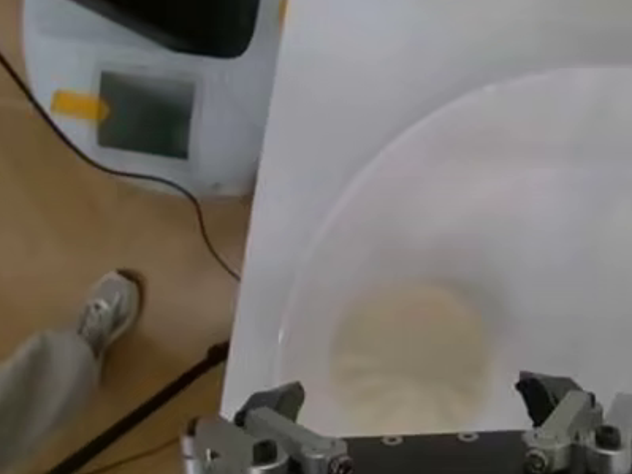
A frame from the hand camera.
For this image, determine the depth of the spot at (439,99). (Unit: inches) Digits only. 11.2
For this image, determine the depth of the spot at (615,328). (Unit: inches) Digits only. 9.9
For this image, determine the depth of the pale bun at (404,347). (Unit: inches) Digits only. 10.9
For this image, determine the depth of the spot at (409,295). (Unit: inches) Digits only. 10.8
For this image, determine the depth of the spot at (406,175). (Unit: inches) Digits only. 10.5
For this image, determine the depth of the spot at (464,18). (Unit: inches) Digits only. 11.2
